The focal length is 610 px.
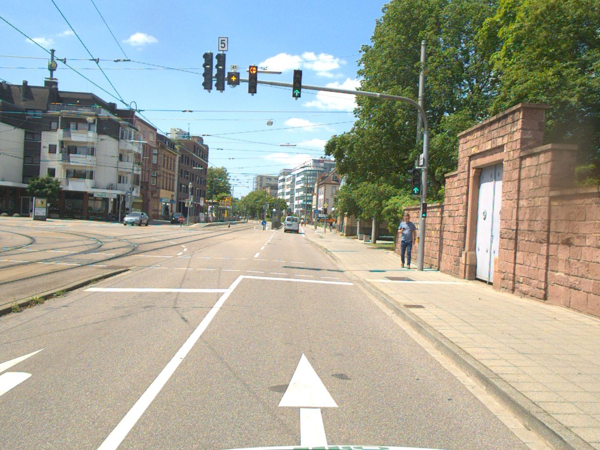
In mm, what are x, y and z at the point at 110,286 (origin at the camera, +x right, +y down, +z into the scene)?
(-3831, 1181, 12308)

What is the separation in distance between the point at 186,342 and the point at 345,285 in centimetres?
757

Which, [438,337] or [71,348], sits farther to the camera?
[438,337]

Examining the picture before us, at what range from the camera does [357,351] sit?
278 inches

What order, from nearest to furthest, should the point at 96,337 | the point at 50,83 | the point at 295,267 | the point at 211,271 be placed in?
the point at 96,337 < the point at 211,271 < the point at 295,267 < the point at 50,83

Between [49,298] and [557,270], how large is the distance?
29.7 feet

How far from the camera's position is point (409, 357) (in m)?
6.74

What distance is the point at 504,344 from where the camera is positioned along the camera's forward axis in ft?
22.8

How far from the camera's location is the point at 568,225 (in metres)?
10.6

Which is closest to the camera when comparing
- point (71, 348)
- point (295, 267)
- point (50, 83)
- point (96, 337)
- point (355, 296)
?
point (71, 348)

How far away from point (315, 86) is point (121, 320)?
12350mm

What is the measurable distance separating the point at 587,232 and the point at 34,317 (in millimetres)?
8656

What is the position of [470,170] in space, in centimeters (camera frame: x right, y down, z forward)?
(470, -142, 1658)

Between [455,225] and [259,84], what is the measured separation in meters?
7.20

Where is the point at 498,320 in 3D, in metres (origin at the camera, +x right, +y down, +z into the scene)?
(2.86, 1.31, 8.69)

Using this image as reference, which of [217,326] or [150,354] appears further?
[217,326]

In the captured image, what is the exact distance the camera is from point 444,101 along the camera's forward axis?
92.7ft

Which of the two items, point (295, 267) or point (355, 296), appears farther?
point (295, 267)

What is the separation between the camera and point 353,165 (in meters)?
34.2

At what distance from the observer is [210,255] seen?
71.7 ft

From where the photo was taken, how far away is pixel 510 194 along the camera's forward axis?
13.3m

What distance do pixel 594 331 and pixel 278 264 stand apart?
11.7 m

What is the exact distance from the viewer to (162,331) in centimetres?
775
